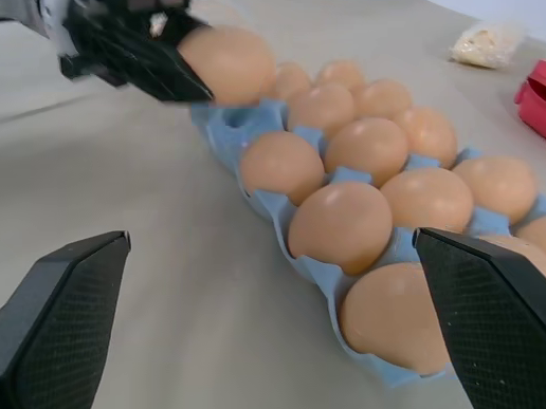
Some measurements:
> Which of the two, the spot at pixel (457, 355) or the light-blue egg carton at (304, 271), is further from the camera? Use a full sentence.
Between the spot at pixel (457, 355) and the light-blue egg carton at (304, 271), the greater distance from the camera belongs to the light-blue egg carton at (304, 271).
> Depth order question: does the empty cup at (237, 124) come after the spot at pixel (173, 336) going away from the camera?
yes
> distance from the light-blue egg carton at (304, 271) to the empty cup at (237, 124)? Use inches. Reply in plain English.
Straight-line distance, the light-blue egg carton at (304, 271) to the empty cup at (237, 124): 5 inches.
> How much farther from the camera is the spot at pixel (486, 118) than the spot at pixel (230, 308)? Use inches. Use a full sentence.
The depth gap between the spot at pixel (230, 308) and the farther spot at pixel (486, 118) is 8 inches.
